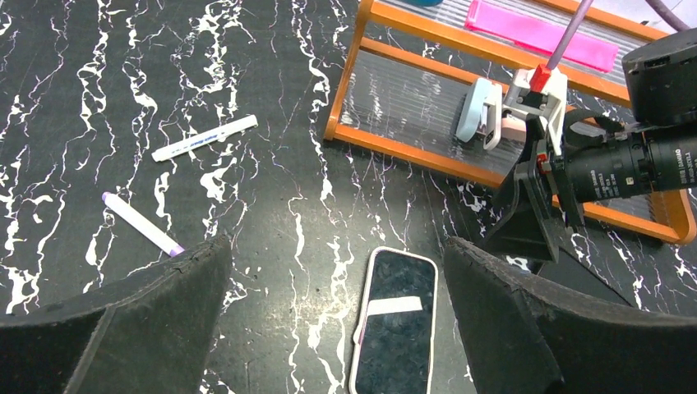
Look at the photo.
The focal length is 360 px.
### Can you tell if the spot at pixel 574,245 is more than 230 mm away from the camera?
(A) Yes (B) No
(A) Yes

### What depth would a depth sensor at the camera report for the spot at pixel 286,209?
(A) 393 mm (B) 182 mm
(A) 393 mm

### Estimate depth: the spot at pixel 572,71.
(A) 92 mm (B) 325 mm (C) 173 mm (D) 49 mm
(B) 325 mm

